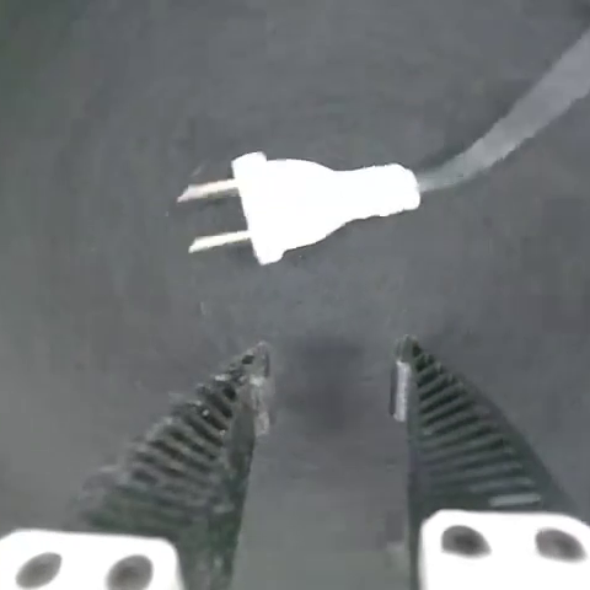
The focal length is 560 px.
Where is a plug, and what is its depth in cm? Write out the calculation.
Pixel: (296, 202)
Edge pixels: (282, 160), (313, 243)
Size in pixels = √((313 - 282)² + (243 - 160)²) = 89 px
Physical size ≈ 2.2 cm
Depth = focal length · physical size / size in pixels = 560 · 2.2 / 89 = 13.8 cm
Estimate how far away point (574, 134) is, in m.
0.134
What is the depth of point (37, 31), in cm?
12.1
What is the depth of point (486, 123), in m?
0.132
